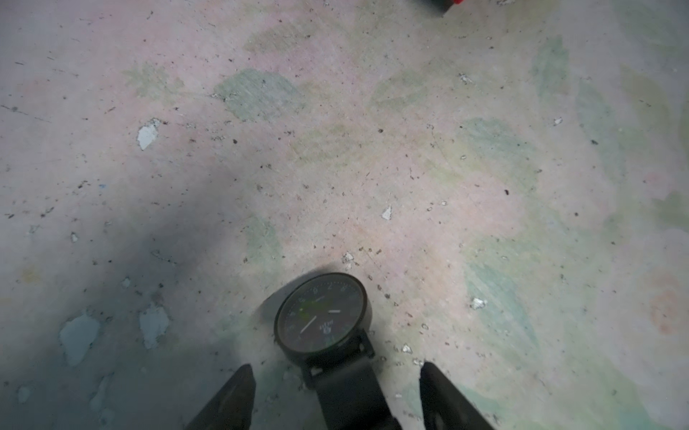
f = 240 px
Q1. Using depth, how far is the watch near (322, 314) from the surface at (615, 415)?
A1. 0.152 m

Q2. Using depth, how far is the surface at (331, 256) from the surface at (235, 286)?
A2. 0.048 m

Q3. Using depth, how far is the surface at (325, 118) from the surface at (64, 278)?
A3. 0.149 m

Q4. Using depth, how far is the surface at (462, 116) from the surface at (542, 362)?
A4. 0.126 m

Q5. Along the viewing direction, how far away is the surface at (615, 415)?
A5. 0.115 m

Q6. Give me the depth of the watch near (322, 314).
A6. 0.092 m

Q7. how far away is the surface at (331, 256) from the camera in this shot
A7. 0.122 m

